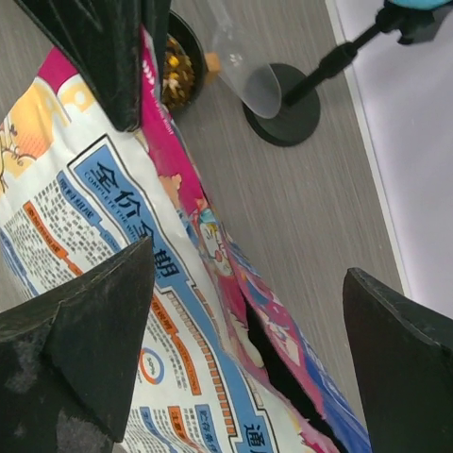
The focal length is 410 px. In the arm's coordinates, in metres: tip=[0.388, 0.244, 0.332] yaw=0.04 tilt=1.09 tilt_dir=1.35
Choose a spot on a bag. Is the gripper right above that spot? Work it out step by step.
Bag: at (92, 186)
Spot straight below the gripper: (228, 274)
Error right in the picture: about -0.048 m
Error up in the picture: about 0.041 m
Picture right, in the arm's axes = (cos(yaw), sin(yaw)) = (cos(0.04), sin(0.04)) = (0.999, 0.040)
Picture up, in the arm's axes = (-sin(yaw), cos(yaw)) = (-0.040, 0.999)
Move = error right * picture right + error up * picture up = -0.048 * (0.999, 0.040) + 0.041 * (-0.040, 0.999) = (-0.050, 0.039) m
Goal = tip + move = (0.388, 0.244) + (-0.050, 0.039) = (0.338, 0.283) m
Distance to move = sqrt((-0.050)^2 + 0.039^2) = 0.063 m
Lined up (within 0.02 m)? 0.063 >= 0.02, so no
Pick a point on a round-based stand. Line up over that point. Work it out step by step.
Round-based stand: at (287, 129)
Spot straight below the gripper: (228, 274)
Error right in the picture: about 0.199 m
Error up in the picture: about 0.195 m
Picture right, in the arm's axes = (cos(yaw), sin(yaw)) = (cos(0.04), sin(0.04)) = (0.999, 0.040)
Picture up, in the arm's axes = (-sin(yaw), cos(yaw)) = (-0.040, 0.999)
Move = error right * picture right + error up * picture up = 0.199 * (0.999, 0.040) + 0.195 * (-0.040, 0.999) = (0.191, 0.203) m
Goal = tip + move = (0.388, 0.244) + (0.191, 0.203) = (0.579, 0.447) m
Distance to move = sqrt(0.191^2 + 0.203^2) = 0.279 m
Lined up to begin with (within 0.02 m)? 0.279 >= 0.02, so no
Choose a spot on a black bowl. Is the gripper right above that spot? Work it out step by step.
Black bowl: at (178, 30)
Spot straight below the gripper: (228, 274)
Error right in the picture: about 0.047 m, after correcting for the viewing angle (in raw pixels, the point is left of the landing spot)
Error up in the picture: about 0.275 m
Picture right, in the arm's axes = (cos(yaw), sin(yaw)) = (cos(0.04), sin(0.04)) = (0.999, 0.040)
Picture up, in the arm's axes = (-sin(yaw), cos(yaw)) = (-0.040, 0.999)
Move = error right * picture right + error up * picture up = 0.047 * (0.999, 0.040) + 0.275 * (-0.040, 0.999) = (0.036, 0.277) m
Goal = tip + move = (0.388, 0.244) + (0.036, 0.277) = (0.424, 0.521) m
Distance to move = sqrt(0.036^2 + 0.277^2) = 0.279 m
Lined up (within 0.02 m)? 0.279 >= 0.02, so no
